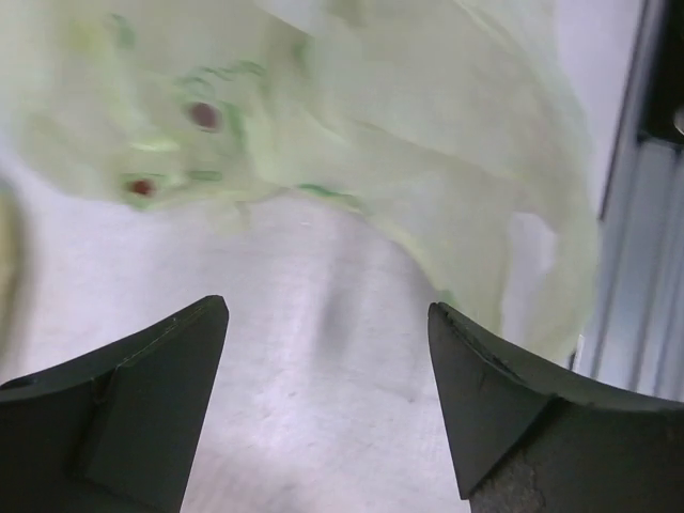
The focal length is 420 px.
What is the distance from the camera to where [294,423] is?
316 mm

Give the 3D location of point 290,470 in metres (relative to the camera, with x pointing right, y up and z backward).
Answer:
(-0.037, -0.157, -0.313)

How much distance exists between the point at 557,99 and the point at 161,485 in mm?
362

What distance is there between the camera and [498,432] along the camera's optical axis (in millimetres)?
84

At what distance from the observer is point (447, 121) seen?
0.33m

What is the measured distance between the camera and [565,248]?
0.32 m

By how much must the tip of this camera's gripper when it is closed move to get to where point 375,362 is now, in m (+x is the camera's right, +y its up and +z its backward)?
(0.032, -0.059, -0.168)

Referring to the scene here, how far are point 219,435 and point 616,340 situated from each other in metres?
0.31

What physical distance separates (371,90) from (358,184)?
0.255 feet

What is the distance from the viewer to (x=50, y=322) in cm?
33.0

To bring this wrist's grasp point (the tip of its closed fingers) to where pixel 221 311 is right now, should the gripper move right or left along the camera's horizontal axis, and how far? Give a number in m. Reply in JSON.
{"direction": "left", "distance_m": 0.036}

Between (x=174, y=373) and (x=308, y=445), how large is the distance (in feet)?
0.77

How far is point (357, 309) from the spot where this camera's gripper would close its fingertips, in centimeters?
17.4

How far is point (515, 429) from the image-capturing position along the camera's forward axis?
0.247 feet

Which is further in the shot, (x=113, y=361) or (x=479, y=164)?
(x=479, y=164)

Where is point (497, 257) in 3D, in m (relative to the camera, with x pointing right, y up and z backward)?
(0.120, 0.003, -0.320)

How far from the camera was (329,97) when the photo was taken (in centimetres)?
33.5

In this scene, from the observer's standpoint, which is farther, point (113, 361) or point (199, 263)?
point (199, 263)

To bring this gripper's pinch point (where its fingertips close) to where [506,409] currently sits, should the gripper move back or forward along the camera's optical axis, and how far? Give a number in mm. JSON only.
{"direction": "back", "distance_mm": 70}

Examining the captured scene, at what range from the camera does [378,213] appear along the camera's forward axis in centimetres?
32.7

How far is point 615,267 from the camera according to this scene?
0.32 metres

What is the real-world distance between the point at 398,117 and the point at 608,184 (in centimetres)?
17.1

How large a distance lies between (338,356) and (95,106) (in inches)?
10.96

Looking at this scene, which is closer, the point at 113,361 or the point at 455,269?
the point at 113,361

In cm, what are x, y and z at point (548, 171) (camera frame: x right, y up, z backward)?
(16.2, 7.0, -32.4)
